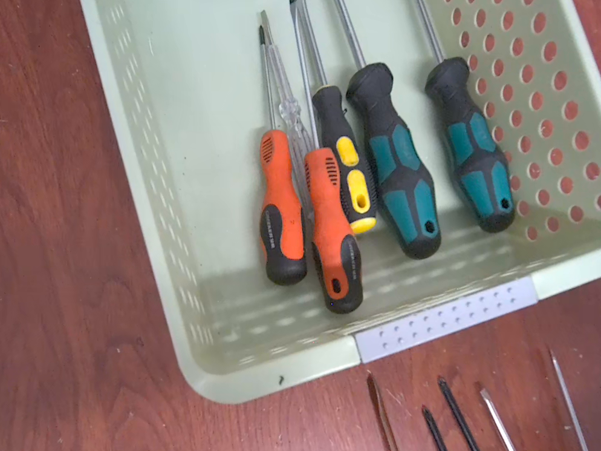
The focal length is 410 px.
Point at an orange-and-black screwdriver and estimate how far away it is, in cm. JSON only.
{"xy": [281, 215], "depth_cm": 22.2}
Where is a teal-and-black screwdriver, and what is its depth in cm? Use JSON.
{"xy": [479, 167], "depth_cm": 23.4}
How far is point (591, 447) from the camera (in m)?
0.248
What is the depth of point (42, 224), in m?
0.233
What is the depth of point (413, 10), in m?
0.275
